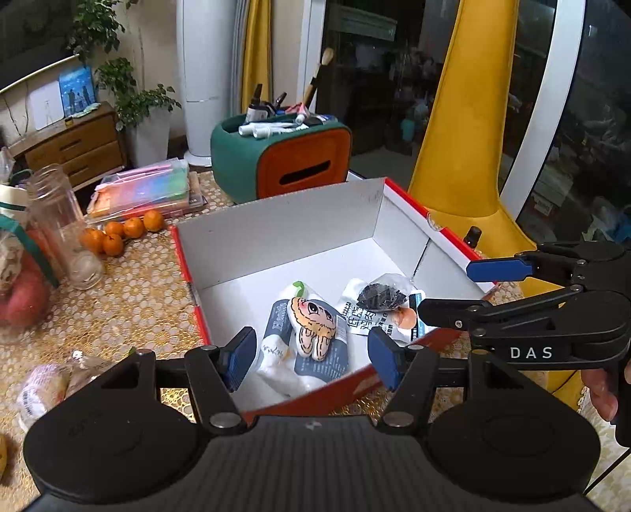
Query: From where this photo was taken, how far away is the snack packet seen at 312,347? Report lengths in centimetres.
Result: I'd say 24.6 centimetres.
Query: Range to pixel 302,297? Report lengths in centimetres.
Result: That's 29.5 centimetres.
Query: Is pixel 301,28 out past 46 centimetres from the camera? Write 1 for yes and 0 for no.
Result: 1
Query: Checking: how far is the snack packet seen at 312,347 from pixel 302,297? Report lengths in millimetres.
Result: Looks like 62 millimetres.
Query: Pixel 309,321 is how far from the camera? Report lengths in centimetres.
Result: Depth: 25.2 centimetres.
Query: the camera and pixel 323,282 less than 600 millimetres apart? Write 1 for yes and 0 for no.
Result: 1
